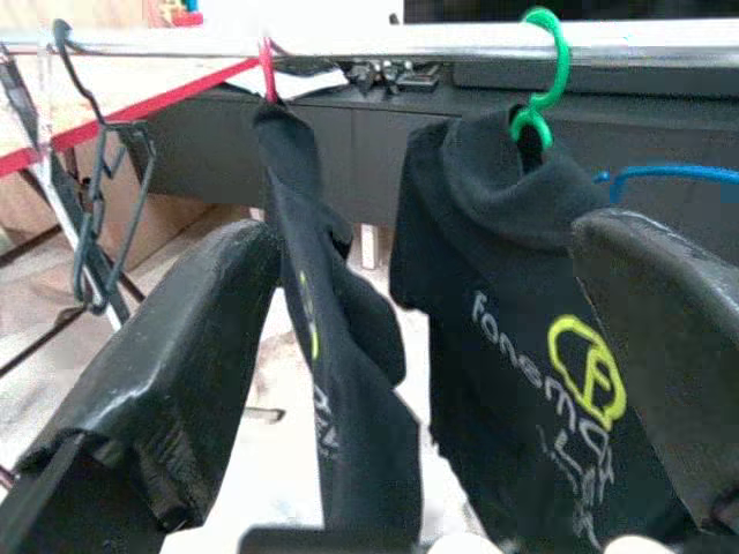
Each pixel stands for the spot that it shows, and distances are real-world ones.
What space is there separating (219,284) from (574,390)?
0.945 ft

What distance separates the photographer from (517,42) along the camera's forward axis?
264 mm

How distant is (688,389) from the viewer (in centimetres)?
7.0

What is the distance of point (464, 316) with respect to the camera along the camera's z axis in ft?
1.240

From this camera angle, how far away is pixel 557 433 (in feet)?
1.090

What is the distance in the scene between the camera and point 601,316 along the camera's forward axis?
9.5cm

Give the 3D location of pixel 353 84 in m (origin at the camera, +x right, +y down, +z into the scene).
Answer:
(-0.041, -0.476, 1.189)

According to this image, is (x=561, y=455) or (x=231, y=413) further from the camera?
(x=561, y=455)

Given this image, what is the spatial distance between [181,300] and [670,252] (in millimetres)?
75

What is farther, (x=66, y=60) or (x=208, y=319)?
(x=66, y=60)

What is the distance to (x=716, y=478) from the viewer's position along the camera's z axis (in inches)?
2.69

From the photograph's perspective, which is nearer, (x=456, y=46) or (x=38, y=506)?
(x=38, y=506)

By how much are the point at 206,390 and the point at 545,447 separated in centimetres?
34.5

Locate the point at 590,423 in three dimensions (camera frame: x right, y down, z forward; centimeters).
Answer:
(14.1, 9.7, 29.9)

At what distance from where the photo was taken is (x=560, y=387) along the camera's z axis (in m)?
0.312

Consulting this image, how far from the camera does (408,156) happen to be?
33.7 cm

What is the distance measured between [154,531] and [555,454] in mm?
338
